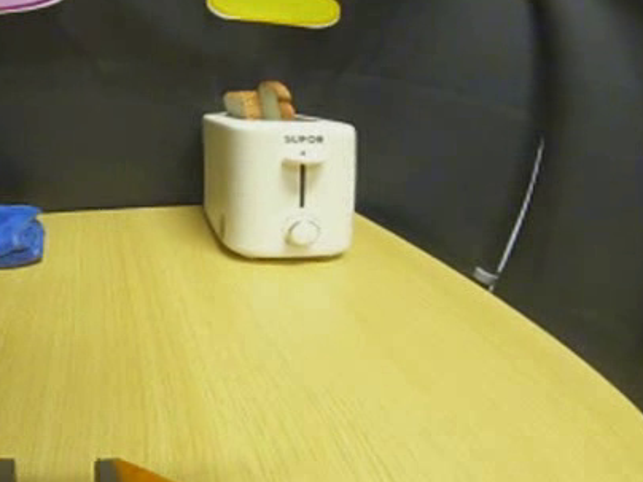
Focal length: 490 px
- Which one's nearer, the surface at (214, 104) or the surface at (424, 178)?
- the surface at (214, 104)
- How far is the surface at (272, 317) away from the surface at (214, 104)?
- approximately 33.1 centimeters
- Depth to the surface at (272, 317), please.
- approximately 36.0 centimeters
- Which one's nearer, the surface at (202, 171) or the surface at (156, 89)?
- the surface at (156, 89)
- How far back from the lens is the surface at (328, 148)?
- approximately 45.2 centimeters
